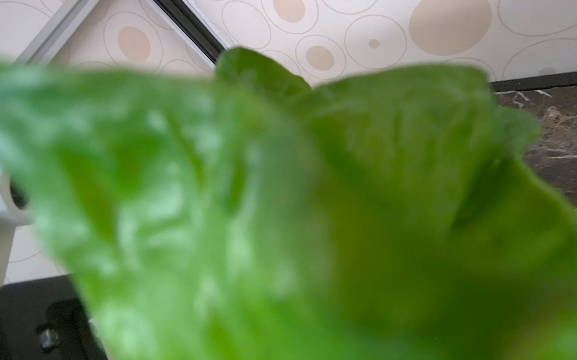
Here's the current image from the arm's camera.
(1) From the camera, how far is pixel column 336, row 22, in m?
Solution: The z-distance from the camera to pixel column 336, row 22 is 0.48 m.
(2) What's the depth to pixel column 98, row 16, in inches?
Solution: The camera is separated from pixel column 98, row 16 by 19 in.
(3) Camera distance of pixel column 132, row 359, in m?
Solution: The depth of pixel column 132, row 359 is 0.06 m.
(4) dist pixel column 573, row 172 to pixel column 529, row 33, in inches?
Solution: Going straight from pixel column 573, row 172 to pixel column 529, row 33 covers 7 in.
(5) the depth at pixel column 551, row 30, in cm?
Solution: From the viewpoint of this photo, pixel column 551, row 30 is 38 cm away.
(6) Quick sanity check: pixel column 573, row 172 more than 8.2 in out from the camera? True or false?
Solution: true
